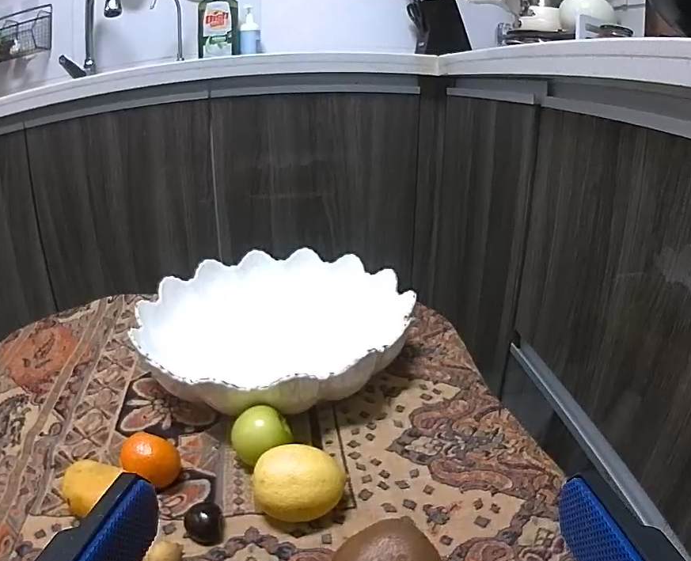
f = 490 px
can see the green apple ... 1
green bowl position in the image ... not in this picture
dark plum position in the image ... (203, 521)
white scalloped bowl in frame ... 1
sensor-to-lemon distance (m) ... 0.288
